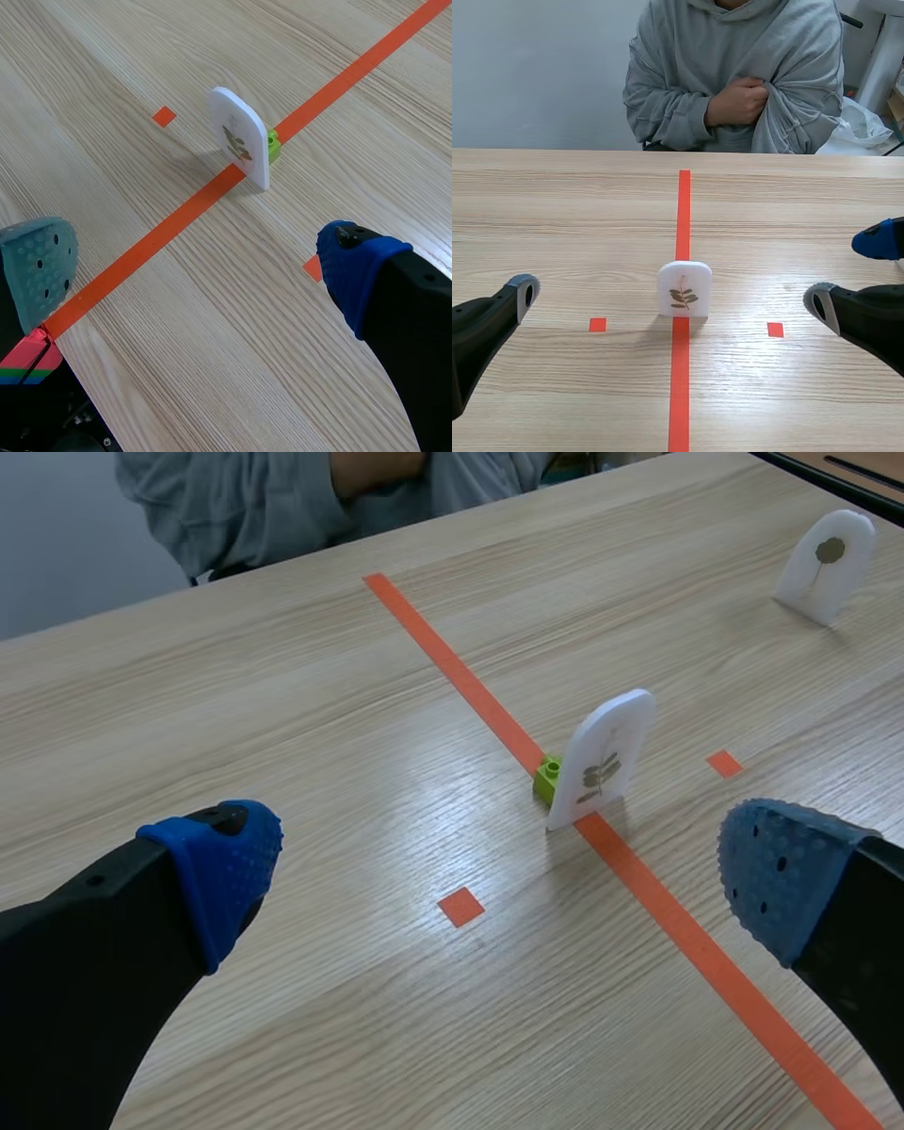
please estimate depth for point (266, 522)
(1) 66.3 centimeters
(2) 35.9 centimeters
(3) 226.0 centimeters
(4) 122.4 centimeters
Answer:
1
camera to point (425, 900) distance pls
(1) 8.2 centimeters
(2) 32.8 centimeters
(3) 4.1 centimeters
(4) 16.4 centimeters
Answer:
2
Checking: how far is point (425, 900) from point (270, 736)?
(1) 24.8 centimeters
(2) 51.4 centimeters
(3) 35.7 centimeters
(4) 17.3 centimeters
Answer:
4
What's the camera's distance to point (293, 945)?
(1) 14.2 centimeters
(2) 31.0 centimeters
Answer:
2
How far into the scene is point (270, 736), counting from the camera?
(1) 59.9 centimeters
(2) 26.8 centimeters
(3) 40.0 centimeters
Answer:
3
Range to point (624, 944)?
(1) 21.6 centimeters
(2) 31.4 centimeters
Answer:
2
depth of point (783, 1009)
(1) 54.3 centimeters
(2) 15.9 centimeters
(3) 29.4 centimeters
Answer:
3
